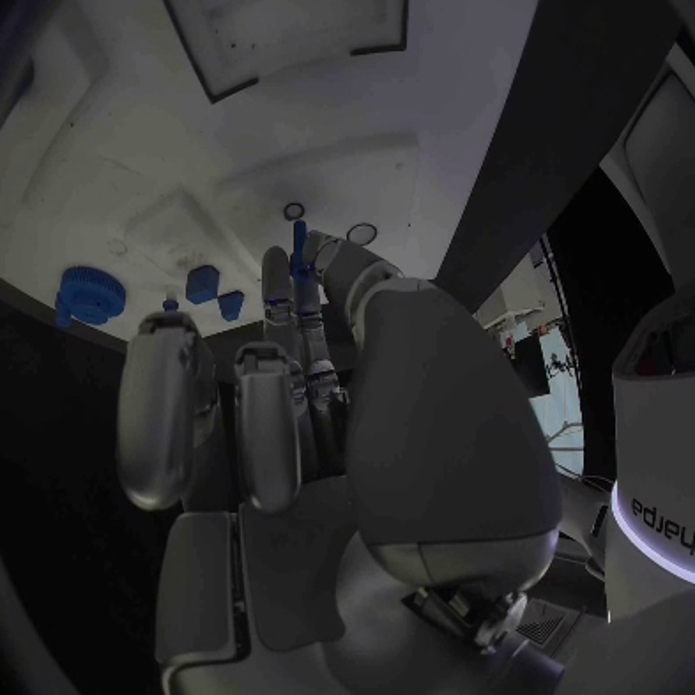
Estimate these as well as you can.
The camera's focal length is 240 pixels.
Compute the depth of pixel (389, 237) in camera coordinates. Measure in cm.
17 cm.
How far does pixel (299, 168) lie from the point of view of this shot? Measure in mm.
109 mm.
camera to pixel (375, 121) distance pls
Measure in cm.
10 cm.
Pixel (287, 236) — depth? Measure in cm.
15 cm.
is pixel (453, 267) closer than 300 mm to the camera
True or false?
True.
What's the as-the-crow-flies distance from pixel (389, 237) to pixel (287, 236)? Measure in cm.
8 cm.
